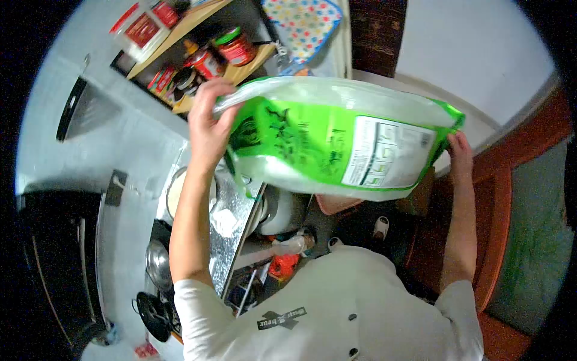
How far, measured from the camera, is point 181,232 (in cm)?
26.0

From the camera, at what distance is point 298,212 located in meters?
1.186

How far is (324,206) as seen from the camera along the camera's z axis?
3.939 ft

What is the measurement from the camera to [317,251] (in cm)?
138.5

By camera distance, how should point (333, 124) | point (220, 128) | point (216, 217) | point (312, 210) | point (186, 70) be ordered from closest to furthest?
point (220, 128) → point (333, 124) → point (186, 70) → point (216, 217) → point (312, 210)

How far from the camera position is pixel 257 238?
1.089 meters

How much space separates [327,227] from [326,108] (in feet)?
3.694

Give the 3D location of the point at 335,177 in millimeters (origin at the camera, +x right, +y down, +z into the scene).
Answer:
(74, -14, 357)

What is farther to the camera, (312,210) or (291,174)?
(312,210)

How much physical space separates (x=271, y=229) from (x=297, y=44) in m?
0.904

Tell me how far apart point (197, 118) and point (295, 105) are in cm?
14.8

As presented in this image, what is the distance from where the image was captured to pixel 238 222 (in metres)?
0.733

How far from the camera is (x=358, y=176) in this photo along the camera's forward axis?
347 mm

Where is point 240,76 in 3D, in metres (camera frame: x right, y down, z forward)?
(-0.168, -0.316, 0.458)

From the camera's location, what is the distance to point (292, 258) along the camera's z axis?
4.111 feet

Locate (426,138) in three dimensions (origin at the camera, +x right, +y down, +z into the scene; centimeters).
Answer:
(25.9, -9.2, 29.6)

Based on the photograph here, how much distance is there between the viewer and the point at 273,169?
1.423 ft

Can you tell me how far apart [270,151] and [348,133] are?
0.175 meters

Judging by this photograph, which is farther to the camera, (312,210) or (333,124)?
(312,210)

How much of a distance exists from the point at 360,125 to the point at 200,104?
25.3 centimetres

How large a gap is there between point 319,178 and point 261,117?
169 millimetres

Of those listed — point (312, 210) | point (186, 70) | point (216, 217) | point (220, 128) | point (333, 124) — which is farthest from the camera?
point (312, 210)

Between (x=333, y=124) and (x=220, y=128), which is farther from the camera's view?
(x=333, y=124)
